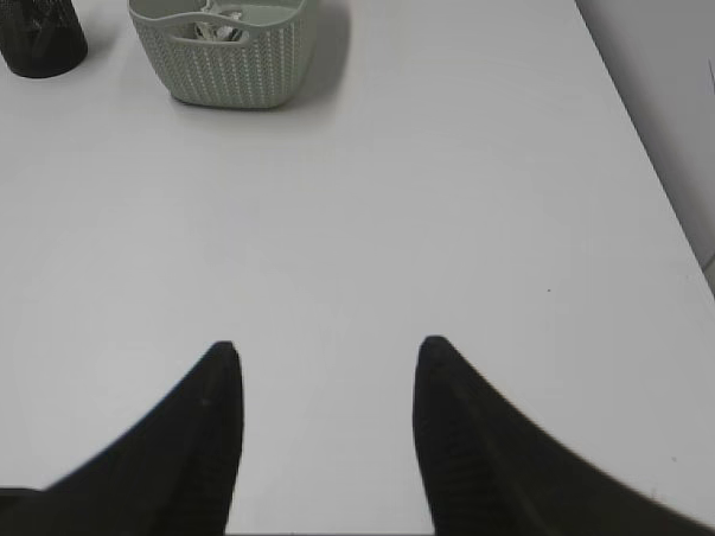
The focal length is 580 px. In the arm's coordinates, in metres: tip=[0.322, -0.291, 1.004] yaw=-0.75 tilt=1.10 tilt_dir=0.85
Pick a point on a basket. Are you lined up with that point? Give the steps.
Basket: pixel (255, 71)
Spot straight below the gripper: below the image
Gap right in the image ≈ -0.065 m
Gap up in the image ≈ 0.372 m
Image right, in the arm's axes = (cos(yaw), sin(yaw)) = (cos(-0.75), sin(-0.75)) = (0.732, -0.682)
Image up, in the arm's axes = (-sin(yaw), cos(yaw)) = (0.682, 0.732)
Move = gap right · image right + gap up · image up = -0.065 · (0.732, -0.682) + 0.372 · (0.682, 0.732) = (0.206, 0.317) m
Goal = tip + move = (0.322, -0.291) + (0.206, 0.317) = (0.528, 0.026) m
Length of the move = √(0.206² + 0.317²) = 0.378 m
Lined up (within 0.02 m)? 0.378 ≥ 0.02, so no
